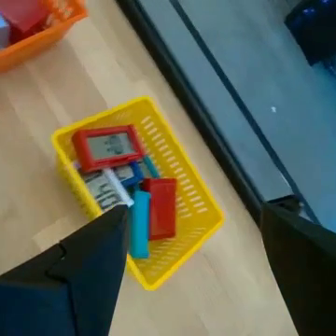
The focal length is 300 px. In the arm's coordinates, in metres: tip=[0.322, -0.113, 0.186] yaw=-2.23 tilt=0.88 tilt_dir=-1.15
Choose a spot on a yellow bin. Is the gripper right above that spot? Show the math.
Yellow bin: pixel (191, 202)
Where the gripper would land: (69, 261)
Error right in the picture ≈ 0.114 m
Error up in the picture ≈ 0.064 m
Picture right, in the arm's axes = (cos(yaw), sin(yaw)) = (cos(-2.23), sin(-2.23)) = (-0.612, -0.790)
Picture up, in the arm's axes = (-sin(yaw), cos(yaw)) = (0.790, -0.612)
Move = error right × picture right + error up × picture up = 0.114 × (-0.612, -0.790) + 0.064 × (0.790, -0.612) = (-0.019, -0.129) m
Target = tip + move = (0.322, -0.113) + (-0.019, -0.129) = (0.303, -0.242) m
Distance to move = √((-0.019)² + (-0.129)²) = 0.130 m
Lined up (within 0.02 m)? 0.130 ≥ 0.02, so no
